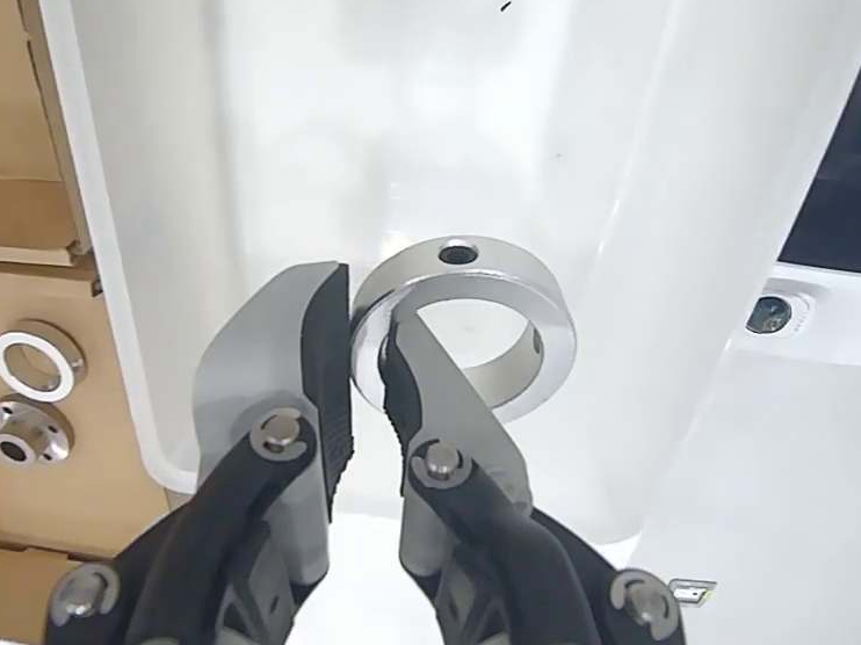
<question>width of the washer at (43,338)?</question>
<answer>0.048 m</answer>
